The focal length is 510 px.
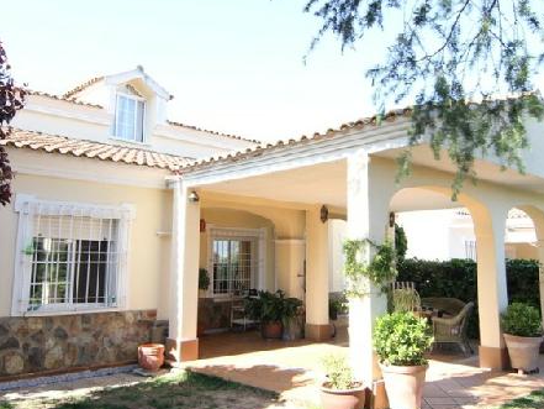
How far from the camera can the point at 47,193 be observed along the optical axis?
9114 mm

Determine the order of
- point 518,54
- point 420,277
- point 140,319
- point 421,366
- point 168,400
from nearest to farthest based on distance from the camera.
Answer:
point 518,54 → point 421,366 → point 168,400 → point 140,319 → point 420,277

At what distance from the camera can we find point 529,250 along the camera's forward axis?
23156mm

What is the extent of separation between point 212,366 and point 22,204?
4443mm

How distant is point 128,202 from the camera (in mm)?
10143

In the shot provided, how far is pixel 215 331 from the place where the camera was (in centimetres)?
1404

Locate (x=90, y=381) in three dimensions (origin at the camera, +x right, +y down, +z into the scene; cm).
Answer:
(-311, 303, 904)

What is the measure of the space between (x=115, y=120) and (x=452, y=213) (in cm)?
1292

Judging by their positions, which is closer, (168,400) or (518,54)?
(518,54)

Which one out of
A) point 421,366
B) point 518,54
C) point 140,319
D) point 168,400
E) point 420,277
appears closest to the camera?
point 518,54

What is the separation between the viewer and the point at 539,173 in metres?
8.92

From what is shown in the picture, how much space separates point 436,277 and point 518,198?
12.8 ft

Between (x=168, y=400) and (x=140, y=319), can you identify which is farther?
(x=140, y=319)

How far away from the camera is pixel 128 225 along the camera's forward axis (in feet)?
33.3

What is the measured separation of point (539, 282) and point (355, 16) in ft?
28.0

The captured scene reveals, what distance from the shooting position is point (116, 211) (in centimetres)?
993

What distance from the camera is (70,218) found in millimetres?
9495

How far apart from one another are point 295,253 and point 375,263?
7.27 meters

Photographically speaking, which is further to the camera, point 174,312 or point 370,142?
point 174,312

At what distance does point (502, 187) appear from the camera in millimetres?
9778

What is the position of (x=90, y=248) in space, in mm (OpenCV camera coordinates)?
(-3399, 829, 9786)

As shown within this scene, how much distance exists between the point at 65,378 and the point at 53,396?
1059 mm

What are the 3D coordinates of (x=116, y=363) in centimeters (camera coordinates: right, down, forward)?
(-292, 299, 985)
